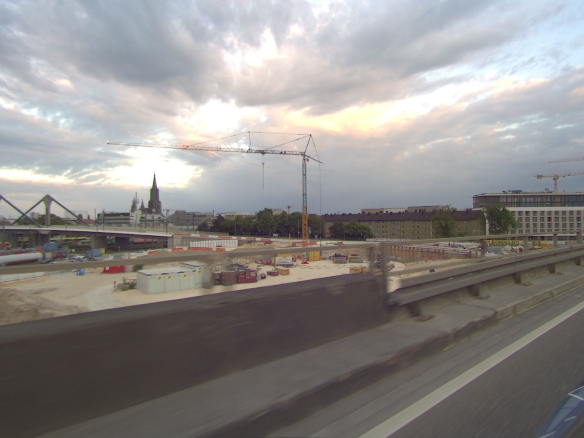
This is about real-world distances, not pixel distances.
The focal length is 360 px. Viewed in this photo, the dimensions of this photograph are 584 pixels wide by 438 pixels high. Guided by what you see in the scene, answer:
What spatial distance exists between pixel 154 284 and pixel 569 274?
173 ft

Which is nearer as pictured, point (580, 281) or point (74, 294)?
point (580, 281)

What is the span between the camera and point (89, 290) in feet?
195

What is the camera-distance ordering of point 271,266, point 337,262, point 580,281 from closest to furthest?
point 580,281, point 271,266, point 337,262

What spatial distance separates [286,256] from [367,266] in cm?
1639

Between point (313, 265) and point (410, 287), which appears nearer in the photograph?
point (410, 287)

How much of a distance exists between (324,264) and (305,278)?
715 inches

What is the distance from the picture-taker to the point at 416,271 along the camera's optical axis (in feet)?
237

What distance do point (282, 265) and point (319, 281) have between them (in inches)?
723

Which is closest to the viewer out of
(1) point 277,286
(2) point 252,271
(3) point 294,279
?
(1) point 277,286

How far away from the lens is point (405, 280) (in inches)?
2365

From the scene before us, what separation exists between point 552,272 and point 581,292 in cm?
140

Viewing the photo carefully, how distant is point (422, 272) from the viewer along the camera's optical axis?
245 ft

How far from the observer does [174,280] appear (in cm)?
5491

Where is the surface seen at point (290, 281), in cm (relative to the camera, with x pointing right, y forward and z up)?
(-26, 5677, -945)

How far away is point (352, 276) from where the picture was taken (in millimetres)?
56646

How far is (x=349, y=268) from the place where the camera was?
7032cm

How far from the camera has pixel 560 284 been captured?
23.6ft

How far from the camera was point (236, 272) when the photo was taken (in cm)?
6745

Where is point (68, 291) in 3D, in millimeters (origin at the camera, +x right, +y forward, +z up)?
(-37301, 60177, -11600)

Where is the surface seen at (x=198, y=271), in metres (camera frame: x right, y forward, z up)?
(-14.83, 57.26, -8.10)

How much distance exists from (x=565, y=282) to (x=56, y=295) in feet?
210

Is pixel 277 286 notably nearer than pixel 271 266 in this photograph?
Yes
